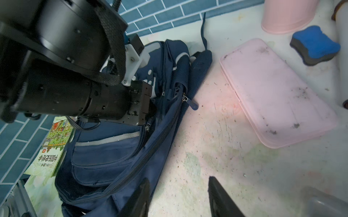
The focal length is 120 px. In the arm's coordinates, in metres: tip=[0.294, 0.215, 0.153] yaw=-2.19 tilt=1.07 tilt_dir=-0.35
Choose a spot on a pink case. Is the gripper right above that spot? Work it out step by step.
Pink case: pixel (277, 94)
Spot straight below the gripper: (213, 188)
Error right in the picture ≈ 0.125 m
Error up in the picture ≈ 0.119 m
Picture right, in the arm's axes = (cos(yaw), sin(yaw)) = (cos(-2.19), sin(-2.19)) = (-0.580, -0.814)
Picture up, in the arm's axes = (-sin(yaw), cos(yaw)) = (0.814, -0.580)
Move = error right × picture right + error up × picture up = 0.125 × (-0.580, -0.814) + 0.119 × (0.814, -0.580) = (0.024, -0.171) m
Goal = tip + move = (0.294, 0.215) + (0.024, -0.171) = (0.318, 0.044) m
Distance to move = √(0.024² + (-0.171)²) = 0.173 m
Lined up (within 0.02 m)? 0.173 ≥ 0.02, so no
